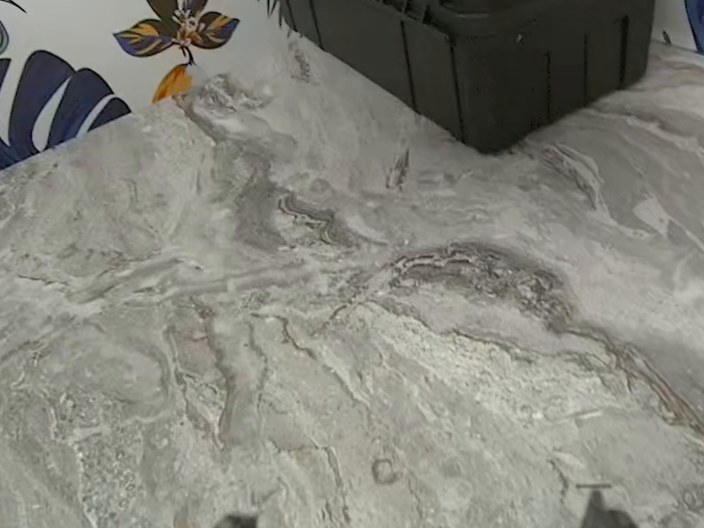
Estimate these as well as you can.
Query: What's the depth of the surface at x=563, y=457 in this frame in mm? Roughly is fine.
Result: 313 mm
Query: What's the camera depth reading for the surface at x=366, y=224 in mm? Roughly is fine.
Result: 470 mm
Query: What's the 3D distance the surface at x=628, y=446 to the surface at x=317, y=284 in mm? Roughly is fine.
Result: 206 mm
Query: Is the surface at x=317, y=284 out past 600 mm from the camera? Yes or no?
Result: No
